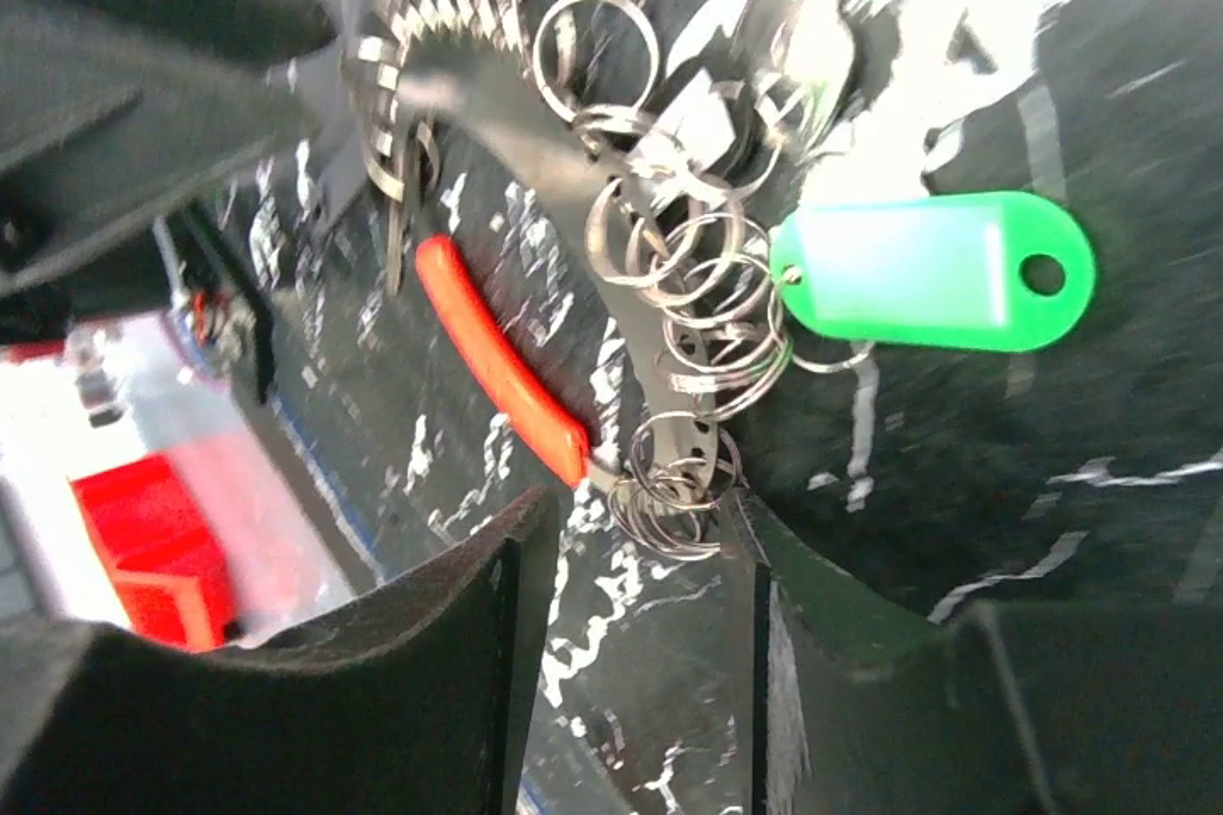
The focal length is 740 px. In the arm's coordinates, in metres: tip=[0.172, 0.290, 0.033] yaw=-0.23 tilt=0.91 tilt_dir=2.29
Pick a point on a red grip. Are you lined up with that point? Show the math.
Red grip: pixel (544, 425)
Where the gripper would land if it went straight down: (685, 479)
Error right in the image: about -0.048 m
Error up in the image: about -0.001 m
Image right, in the arm's axes = (cos(yaw), sin(yaw)) = (cos(-0.23), sin(-0.23)) = (0.974, -0.228)
Image up, in the arm's axes = (-sin(yaw), cos(yaw)) = (0.228, 0.974)
Move = error right * image right + error up * image up = -0.048 * (0.974, -0.228) + (-0.001) * (0.228, 0.974) = (-0.047, 0.010) m
Target = tip + move = (0.172, 0.290) + (-0.047, 0.010) = (0.125, 0.300) m
Length of the move = sqrt((-0.047)^2 + 0.010^2) = 0.048 m
Lined up (within 0.02 m)? 0.048 >= 0.02, so no
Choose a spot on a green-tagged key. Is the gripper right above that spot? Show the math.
Green-tagged key: pixel (950, 270)
Where the gripper would land if it went straight down: (685, 479)
Error right in the image: about 0.053 m
Error up in the image: about 0.053 m
Image right, in the arm's axes = (cos(yaw), sin(yaw)) = (cos(-0.23), sin(-0.23)) = (0.974, -0.228)
Image up, in the arm's axes = (-sin(yaw), cos(yaw)) = (0.228, 0.974)
Move = error right * image right + error up * image up = 0.053 * (0.974, -0.228) + 0.053 * (0.228, 0.974) = (0.064, 0.040) m
Target = tip + move = (0.172, 0.290) + (0.064, 0.040) = (0.236, 0.330) m
Length of the move = sqrt(0.064^2 + 0.040^2) = 0.075 m
Lined up (within 0.02 m)? 0.075 >= 0.02, so no
